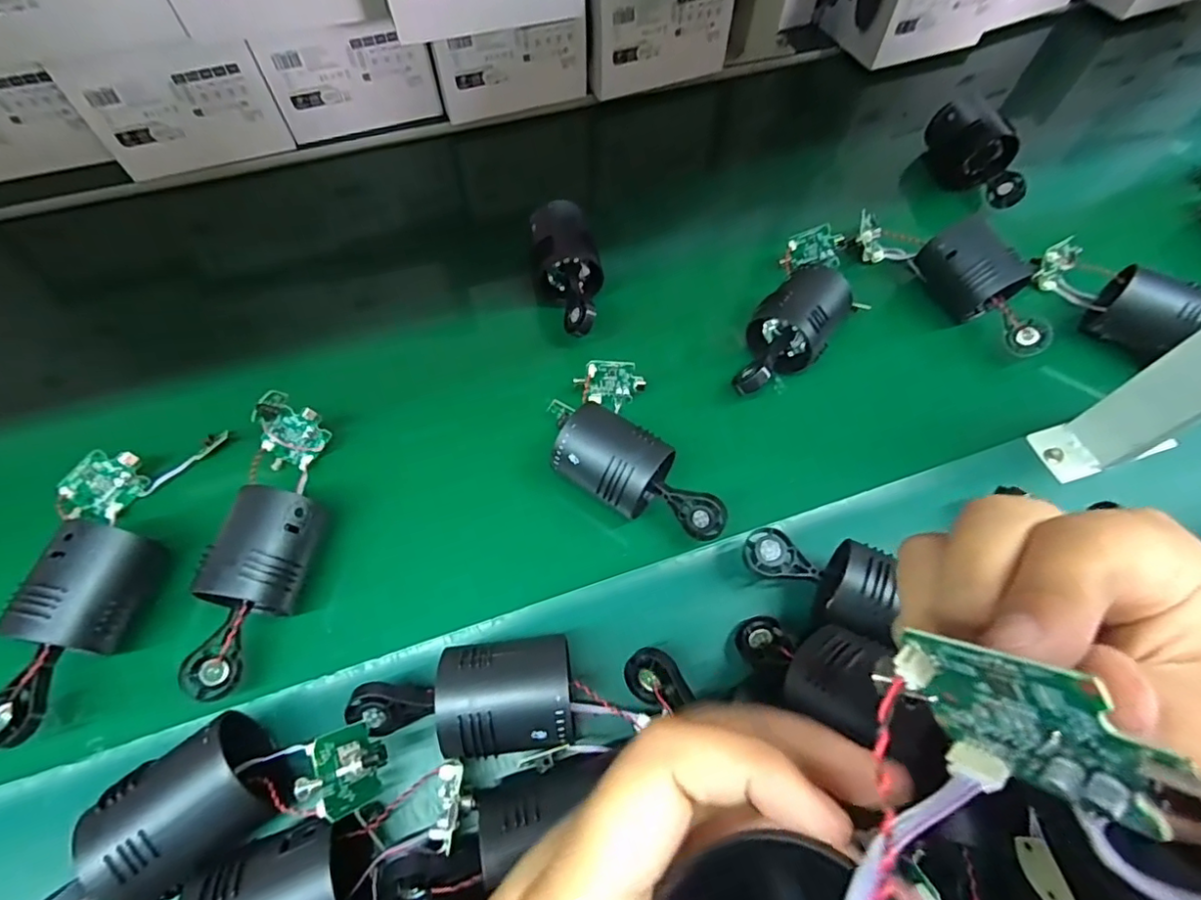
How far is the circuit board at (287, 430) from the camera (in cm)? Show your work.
Opposite edges: (260, 432), (332, 432)
Real size ≈ 4.9 cm
Size in the image = 332 - 260 = 72 px
Focal length ≈ 560 px
Distance from the camera = focal length × real size / size in the image = 560 × 4.9 / 72 = 38.1 cm
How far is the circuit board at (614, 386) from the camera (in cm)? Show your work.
Opposite edges: (583, 385), (646, 385)
Real size ≈ 4.8 cm
Size in the image = 646 - 583 = 63 px
Distance from the camera = focal length × real size / size in the image = 560 × 4.8 / 63 = 42.7 cm
